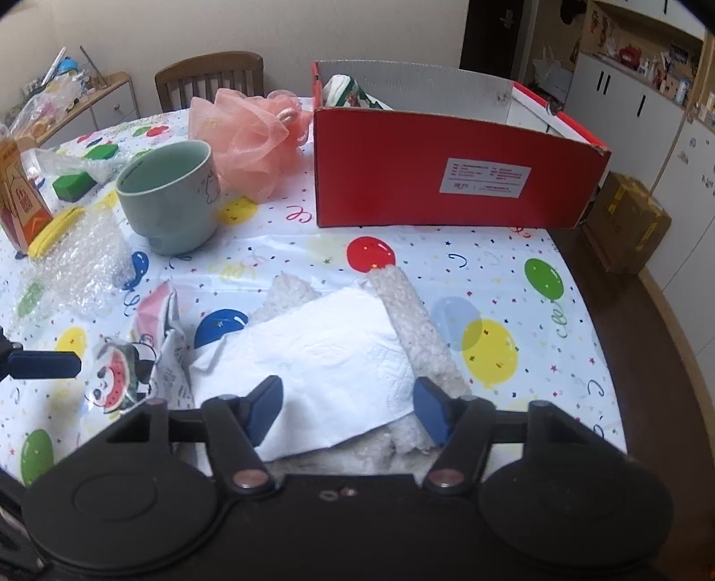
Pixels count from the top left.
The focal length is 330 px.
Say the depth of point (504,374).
Roughly 7.9 in.
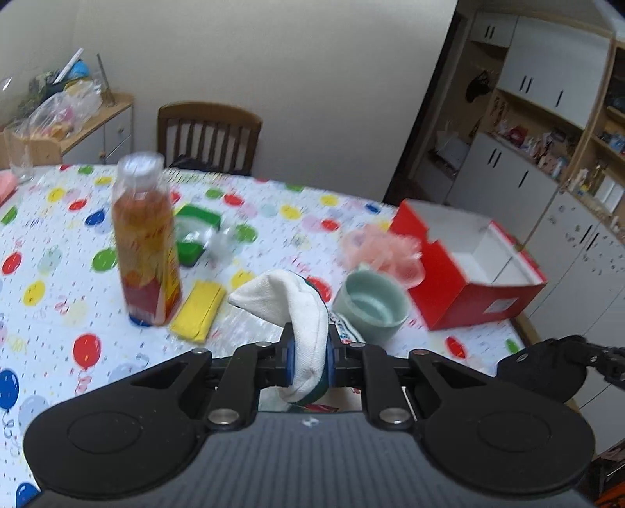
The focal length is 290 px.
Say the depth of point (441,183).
Roughly 105.7 in.
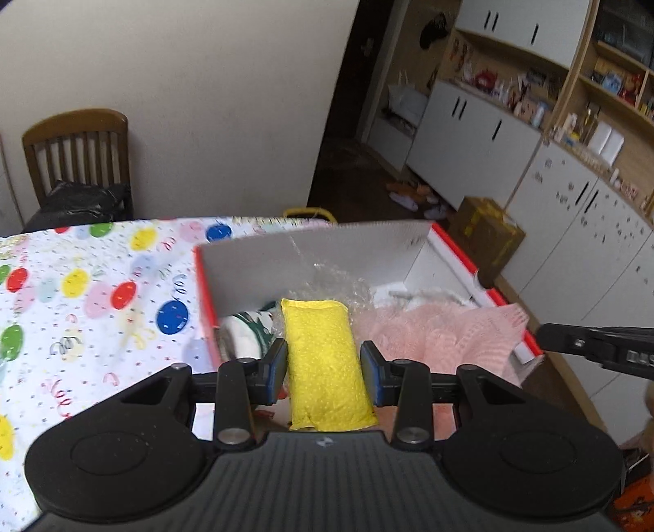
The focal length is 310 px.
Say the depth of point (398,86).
Roughly 94.6 in.
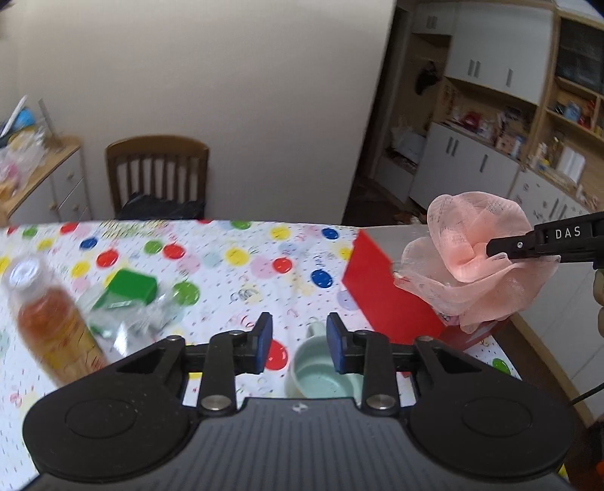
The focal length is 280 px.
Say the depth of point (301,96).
Roughly 42.4 in.
